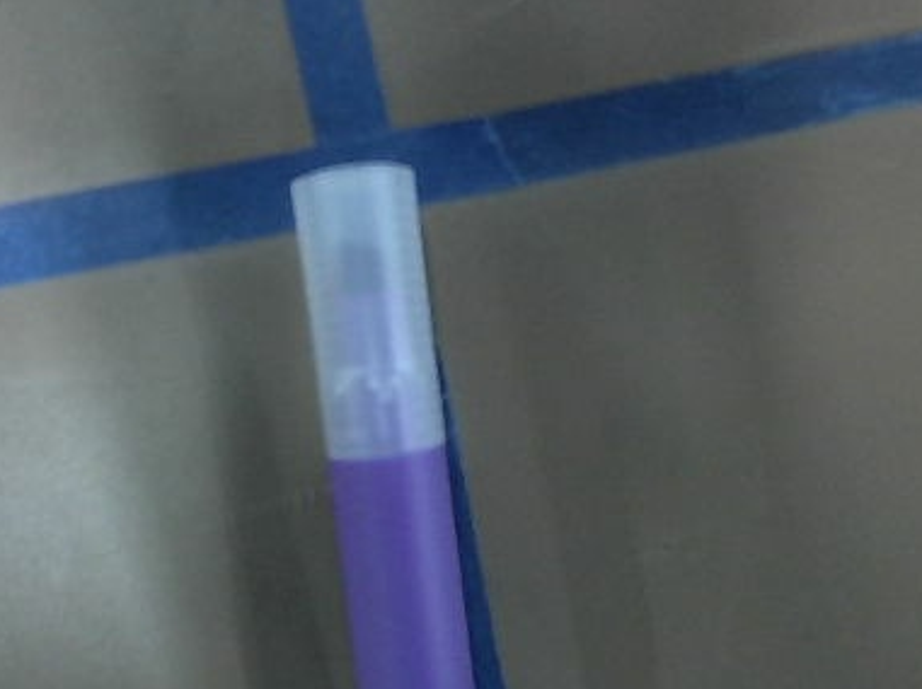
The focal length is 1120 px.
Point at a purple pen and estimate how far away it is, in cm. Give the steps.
Pixel: (359, 240)
Edges: (349, 620), (464, 606)
Size in pixels = √((464 − 349)² + (620 − 606)²) = 116 px
Real size ≈ 1.5 cm
Distance = focal length × real size / size in pixels = 1120 × 1.5 / 116 = 14.5 cm
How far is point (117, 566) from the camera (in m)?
0.15
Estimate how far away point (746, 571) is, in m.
0.16
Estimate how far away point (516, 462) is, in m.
0.16
